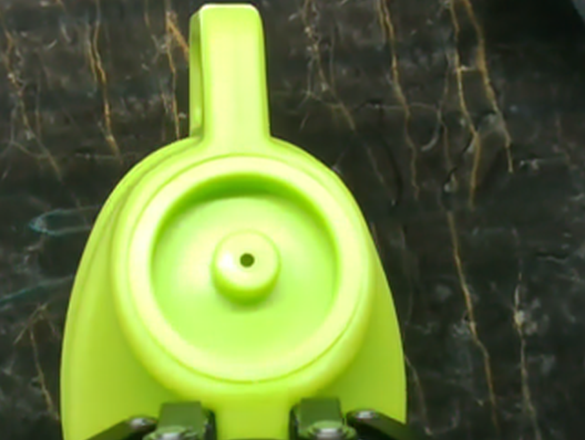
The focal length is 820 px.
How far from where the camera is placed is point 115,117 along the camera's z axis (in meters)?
0.397

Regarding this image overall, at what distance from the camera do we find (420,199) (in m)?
0.422

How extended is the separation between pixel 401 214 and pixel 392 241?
0.048 ft

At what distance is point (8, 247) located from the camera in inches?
15.35

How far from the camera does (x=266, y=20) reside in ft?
1.340

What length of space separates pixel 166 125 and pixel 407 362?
0.170m

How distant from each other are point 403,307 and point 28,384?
18.8cm

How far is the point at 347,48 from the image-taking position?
0.415 meters

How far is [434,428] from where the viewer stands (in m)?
0.426

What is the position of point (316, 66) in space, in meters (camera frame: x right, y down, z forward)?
(0.012, -0.077, 0.413)

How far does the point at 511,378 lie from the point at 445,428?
42 millimetres

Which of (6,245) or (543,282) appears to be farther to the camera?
(543,282)

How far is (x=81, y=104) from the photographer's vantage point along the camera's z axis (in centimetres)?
39.4

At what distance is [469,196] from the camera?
1.400ft

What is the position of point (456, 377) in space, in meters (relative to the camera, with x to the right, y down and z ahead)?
(0.083, 0.080, 0.427)

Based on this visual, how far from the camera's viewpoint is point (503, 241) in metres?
0.430

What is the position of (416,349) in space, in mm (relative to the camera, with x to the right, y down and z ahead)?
(63, 65, 423)

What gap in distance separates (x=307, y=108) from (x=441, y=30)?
81 millimetres

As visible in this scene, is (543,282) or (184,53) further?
(543,282)

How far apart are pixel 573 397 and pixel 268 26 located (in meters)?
0.246

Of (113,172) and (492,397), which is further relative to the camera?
(492,397)
